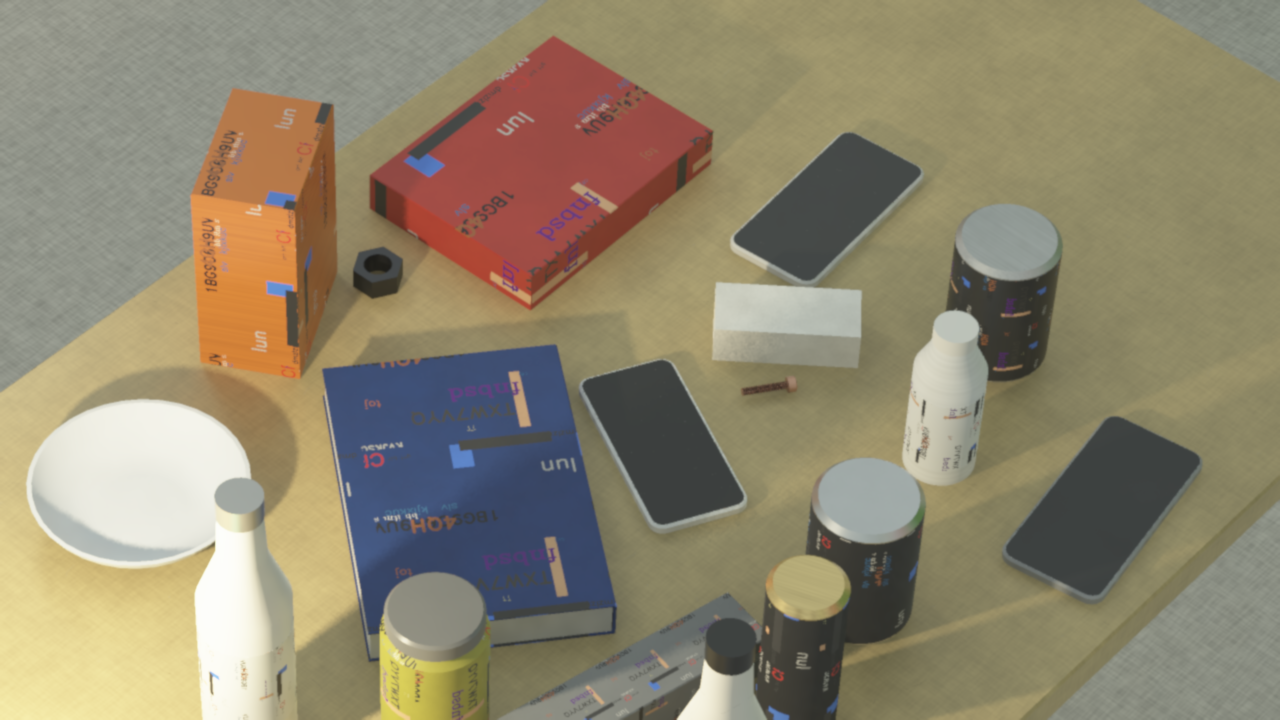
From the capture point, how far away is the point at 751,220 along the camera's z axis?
9.715 ft

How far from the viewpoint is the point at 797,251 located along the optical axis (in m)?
2.94

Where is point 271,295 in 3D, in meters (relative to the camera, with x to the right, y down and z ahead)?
(-0.251, -0.044, 2.791)

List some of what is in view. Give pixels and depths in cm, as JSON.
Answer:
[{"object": "book", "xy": [470, 489], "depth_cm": 274.5}, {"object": "box", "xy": [265, 232], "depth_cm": 274.8}]

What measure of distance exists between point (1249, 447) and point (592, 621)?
48.8 centimetres

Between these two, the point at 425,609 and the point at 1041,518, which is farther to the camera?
the point at 1041,518

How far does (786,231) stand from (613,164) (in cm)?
13.4

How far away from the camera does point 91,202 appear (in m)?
3.98

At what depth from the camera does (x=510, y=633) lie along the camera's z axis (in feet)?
8.81

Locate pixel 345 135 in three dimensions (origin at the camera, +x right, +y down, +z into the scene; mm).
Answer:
(-291, -222, 4059)

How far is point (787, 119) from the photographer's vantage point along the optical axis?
10.000 feet

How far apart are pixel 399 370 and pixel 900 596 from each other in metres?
0.39

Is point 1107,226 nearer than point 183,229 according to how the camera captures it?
Yes

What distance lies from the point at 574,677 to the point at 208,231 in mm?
404

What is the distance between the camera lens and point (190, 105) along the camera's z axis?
408.0 centimetres

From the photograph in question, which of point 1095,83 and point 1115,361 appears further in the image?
point 1095,83

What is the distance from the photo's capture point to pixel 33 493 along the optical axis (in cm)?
272.6

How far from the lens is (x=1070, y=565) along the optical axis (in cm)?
274.5
